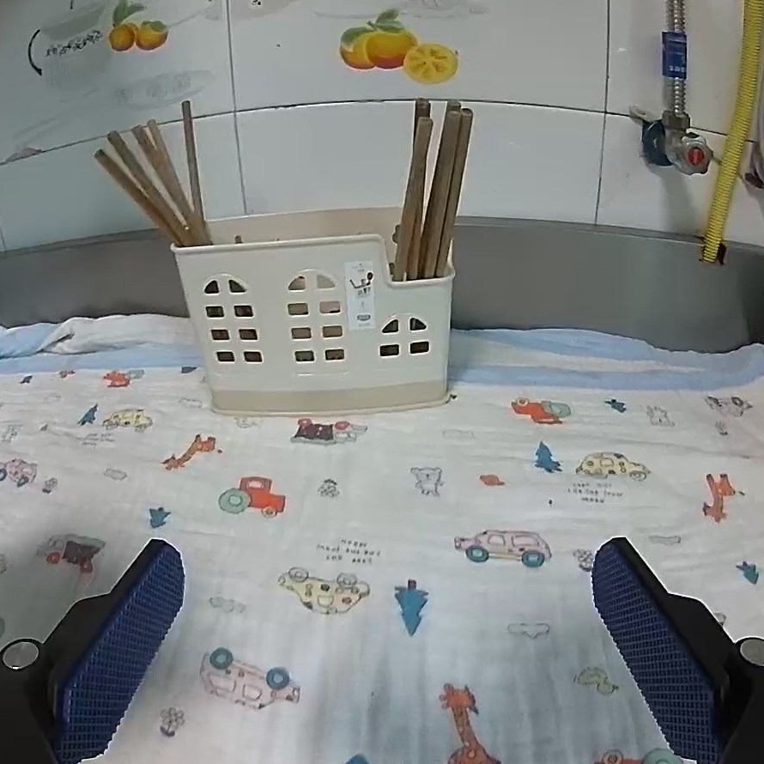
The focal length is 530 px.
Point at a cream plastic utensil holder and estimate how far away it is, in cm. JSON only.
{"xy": [301, 320], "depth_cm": 36.2}
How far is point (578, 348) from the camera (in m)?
0.47
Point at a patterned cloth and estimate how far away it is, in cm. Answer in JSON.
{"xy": [387, 715], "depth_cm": 21.6}
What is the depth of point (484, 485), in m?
0.34
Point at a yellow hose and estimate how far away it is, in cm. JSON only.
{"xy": [717, 215], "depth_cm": 40.9}
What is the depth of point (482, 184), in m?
0.44
